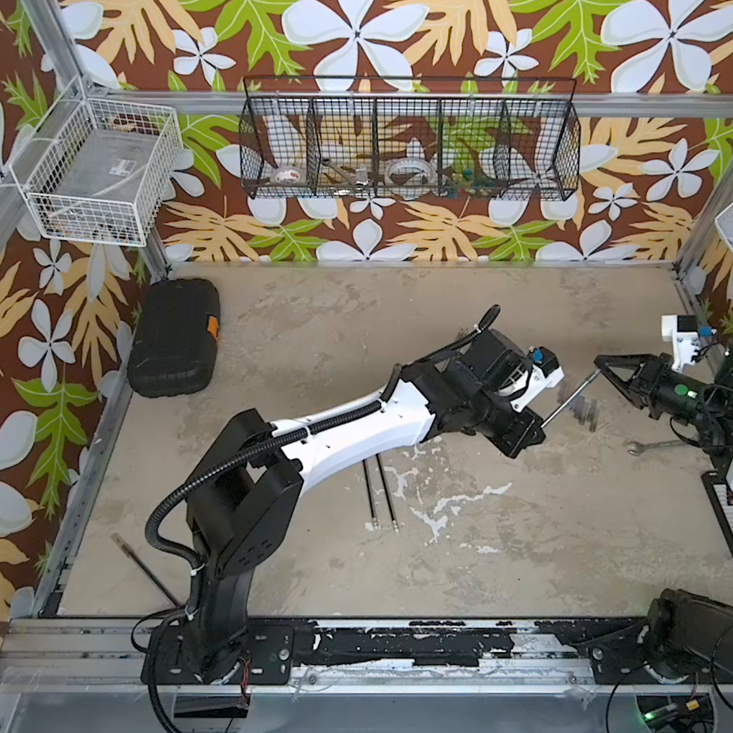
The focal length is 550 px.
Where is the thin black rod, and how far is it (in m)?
(117, 538), 0.861 m
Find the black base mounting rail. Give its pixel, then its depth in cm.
(600, 652), 75.5 cm
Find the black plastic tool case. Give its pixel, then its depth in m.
(175, 342), 1.016 m
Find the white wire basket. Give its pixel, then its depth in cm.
(105, 172), 86.9 cm
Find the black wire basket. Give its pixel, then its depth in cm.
(491, 139), 99.2 cm
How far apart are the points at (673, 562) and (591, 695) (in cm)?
23.7
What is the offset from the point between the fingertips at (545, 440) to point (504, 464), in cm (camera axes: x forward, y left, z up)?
13.3, 3.4, -7.1
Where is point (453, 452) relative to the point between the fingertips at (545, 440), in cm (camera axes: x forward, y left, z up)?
14.9, 11.9, -5.5
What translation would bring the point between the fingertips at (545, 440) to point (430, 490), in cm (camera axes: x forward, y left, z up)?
10.3, 16.2, -10.5
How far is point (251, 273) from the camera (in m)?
1.243
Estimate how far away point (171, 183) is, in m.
1.101
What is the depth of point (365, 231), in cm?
120.8
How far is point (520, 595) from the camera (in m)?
0.811
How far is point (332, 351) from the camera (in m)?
1.088
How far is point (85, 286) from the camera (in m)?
0.989
